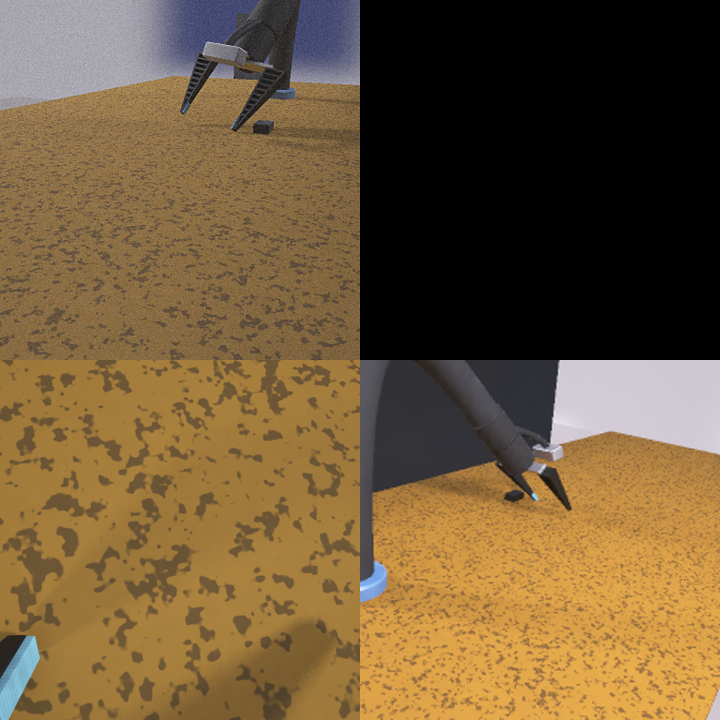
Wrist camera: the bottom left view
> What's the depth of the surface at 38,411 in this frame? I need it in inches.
4.7
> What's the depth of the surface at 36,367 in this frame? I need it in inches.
4.9
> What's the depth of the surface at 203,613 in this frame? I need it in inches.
4.1
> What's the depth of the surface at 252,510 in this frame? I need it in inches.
4.6
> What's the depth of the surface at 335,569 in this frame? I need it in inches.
4.5
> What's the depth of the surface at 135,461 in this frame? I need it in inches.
4.6
